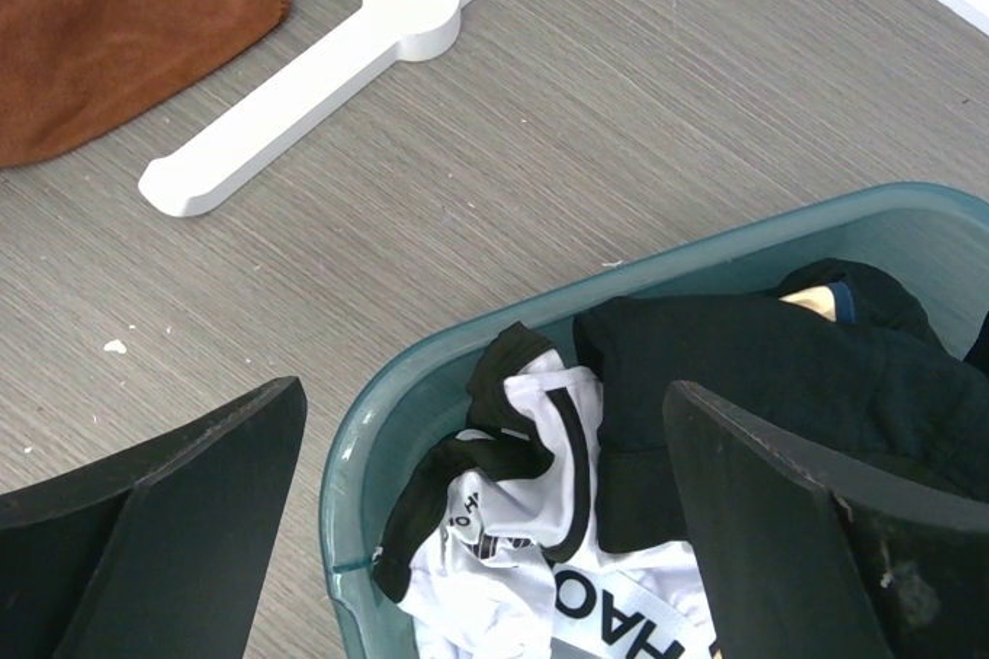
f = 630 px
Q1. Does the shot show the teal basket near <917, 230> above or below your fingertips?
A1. Above

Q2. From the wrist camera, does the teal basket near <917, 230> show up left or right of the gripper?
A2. Right

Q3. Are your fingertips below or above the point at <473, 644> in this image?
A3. Above

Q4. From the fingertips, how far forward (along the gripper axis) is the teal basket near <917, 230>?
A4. 5.9 inches

